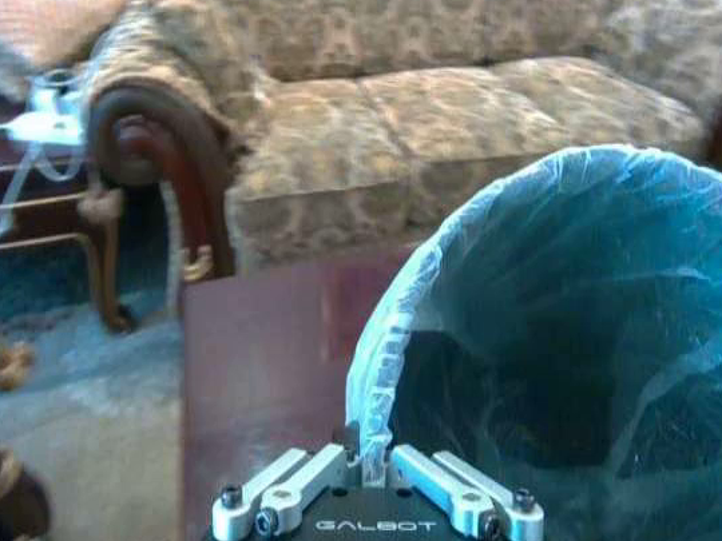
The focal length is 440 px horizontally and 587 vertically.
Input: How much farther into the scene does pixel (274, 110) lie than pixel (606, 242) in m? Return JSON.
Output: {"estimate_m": 1.16}
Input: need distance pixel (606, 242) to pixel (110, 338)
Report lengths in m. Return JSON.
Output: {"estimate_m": 1.51}
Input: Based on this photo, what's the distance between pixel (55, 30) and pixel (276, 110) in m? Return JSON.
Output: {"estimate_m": 0.65}
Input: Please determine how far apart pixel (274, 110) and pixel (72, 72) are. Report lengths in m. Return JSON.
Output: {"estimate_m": 0.57}
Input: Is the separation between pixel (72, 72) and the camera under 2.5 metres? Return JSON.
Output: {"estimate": true}
